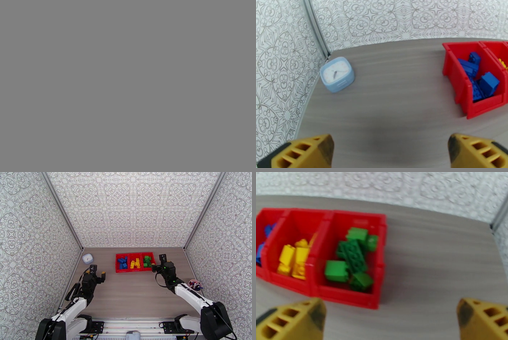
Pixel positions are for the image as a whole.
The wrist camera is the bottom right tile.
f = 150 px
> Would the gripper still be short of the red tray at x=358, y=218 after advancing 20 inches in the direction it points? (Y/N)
N
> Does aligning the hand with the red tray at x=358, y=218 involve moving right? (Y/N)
N
